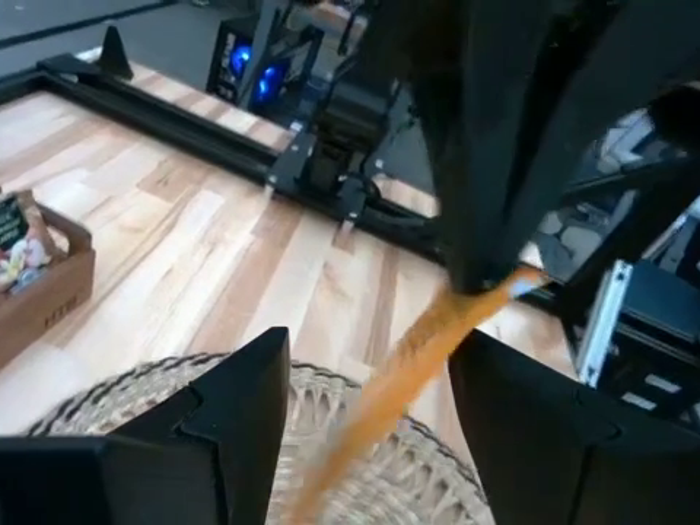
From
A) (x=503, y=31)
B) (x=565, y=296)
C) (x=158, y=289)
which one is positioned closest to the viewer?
(x=503, y=31)

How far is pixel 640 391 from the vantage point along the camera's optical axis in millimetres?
650

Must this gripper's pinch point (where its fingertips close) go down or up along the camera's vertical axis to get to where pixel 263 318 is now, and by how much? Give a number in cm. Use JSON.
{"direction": "down", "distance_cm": 3.0}

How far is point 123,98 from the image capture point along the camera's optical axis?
58.8cm

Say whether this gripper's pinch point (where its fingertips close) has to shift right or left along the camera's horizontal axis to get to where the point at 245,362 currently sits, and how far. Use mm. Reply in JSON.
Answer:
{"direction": "left", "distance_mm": 24}

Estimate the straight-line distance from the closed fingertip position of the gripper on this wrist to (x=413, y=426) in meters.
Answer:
0.303

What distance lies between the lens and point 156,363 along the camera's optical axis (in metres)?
0.338

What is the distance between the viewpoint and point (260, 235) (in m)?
0.505

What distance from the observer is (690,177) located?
496 millimetres

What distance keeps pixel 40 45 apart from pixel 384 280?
261.4 cm

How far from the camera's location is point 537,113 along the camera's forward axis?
0.397 ft

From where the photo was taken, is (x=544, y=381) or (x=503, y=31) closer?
(x=544, y=381)

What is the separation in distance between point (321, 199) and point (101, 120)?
0.281 metres

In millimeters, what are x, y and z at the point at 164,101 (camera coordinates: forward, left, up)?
(611, 245, 212)

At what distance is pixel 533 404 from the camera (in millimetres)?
71

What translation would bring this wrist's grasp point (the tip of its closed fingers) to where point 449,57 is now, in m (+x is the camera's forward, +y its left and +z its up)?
(0.019, -0.022, 0.076)

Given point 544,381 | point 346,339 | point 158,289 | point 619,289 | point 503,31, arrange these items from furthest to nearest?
point 619,289, point 346,339, point 158,289, point 503,31, point 544,381

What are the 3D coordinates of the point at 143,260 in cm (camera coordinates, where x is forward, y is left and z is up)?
(41.4, 18.5, 0.2)

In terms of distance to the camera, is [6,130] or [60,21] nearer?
[6,130]

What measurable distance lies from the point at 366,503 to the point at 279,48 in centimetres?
227.8

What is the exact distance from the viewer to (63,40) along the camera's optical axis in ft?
7.911

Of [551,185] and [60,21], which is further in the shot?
[60,21]

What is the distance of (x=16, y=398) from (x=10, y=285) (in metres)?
0.073

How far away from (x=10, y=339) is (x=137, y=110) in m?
0.379

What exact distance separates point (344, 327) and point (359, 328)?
15 millimetres

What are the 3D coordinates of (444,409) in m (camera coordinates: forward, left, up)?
(0.419, -0.082, -0.129)

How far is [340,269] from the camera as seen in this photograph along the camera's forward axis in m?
0.516
